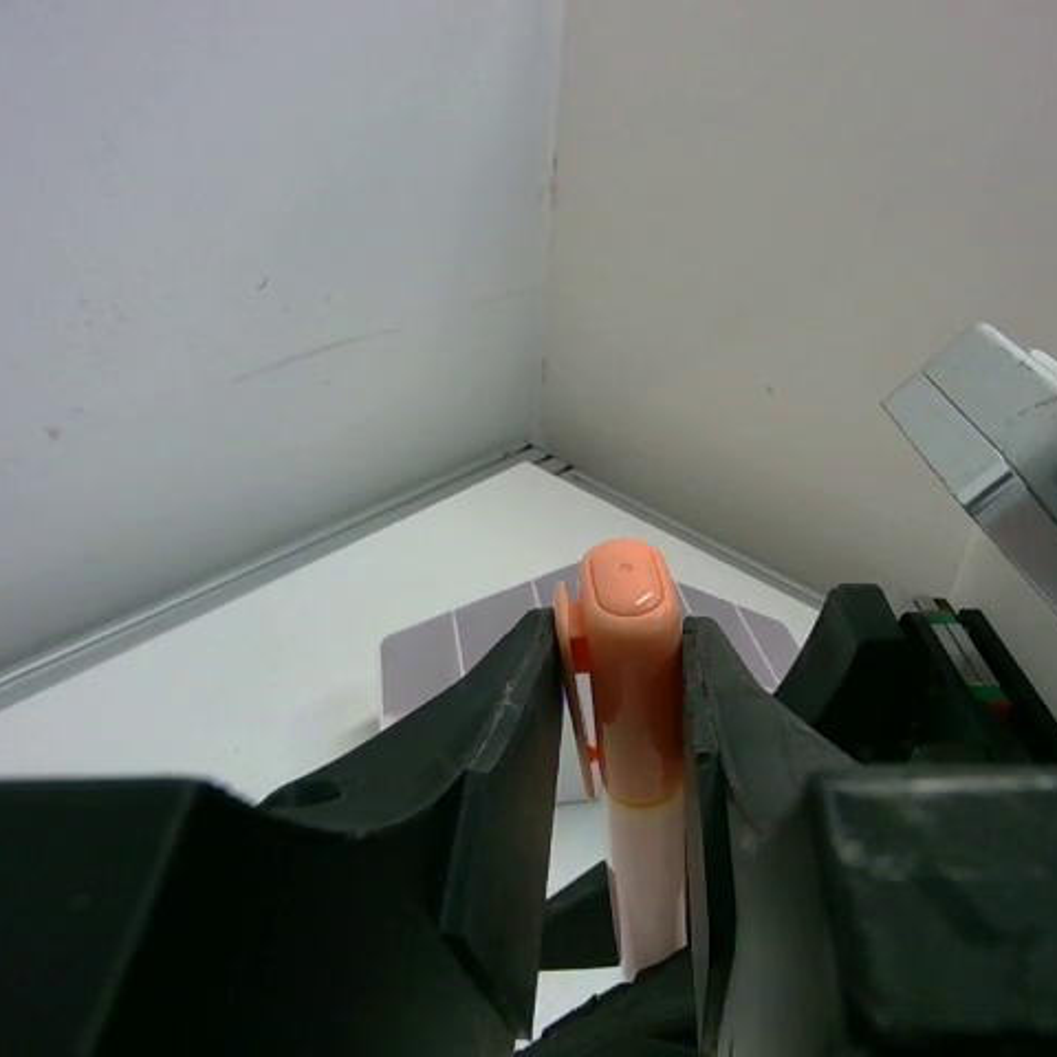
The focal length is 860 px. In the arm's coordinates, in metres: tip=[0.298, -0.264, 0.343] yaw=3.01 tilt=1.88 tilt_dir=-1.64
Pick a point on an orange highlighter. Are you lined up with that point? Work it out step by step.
Orange highlighter: at (619, 637)
Spot straight below the gripper: (567, 918)
Offset right in the image ≈ -0.001 m
Offset up in the image ≈ -0.020 m, ignoring height (the point only appears above the landing spot because of the viewpoint)
Image right, in the arm's axes = (cos(yaw), sin(yaw)) = (cos(3.01), sin(3.01)) = (-0.991, 0.131)
Image up, in the arm's axes = (-sin(yaw), cos(yaw)) = (-0.131, -0.991)
Move = offset right · image right + offset up · image up = -0.001 · (-0.991, 0.131) + (-0.020) · (-0.131, -0.991) = (0.004, 0.020) m
New position = tip + move = (0.298, -0.264) + (0.004, 0.020) = (0.302, -0.244) m
Length of the move = √(0.004² + 0.020²) = 0.02040 m
Lined up (within 0.02 m)? 0.02040 ≥ 0.02, so no
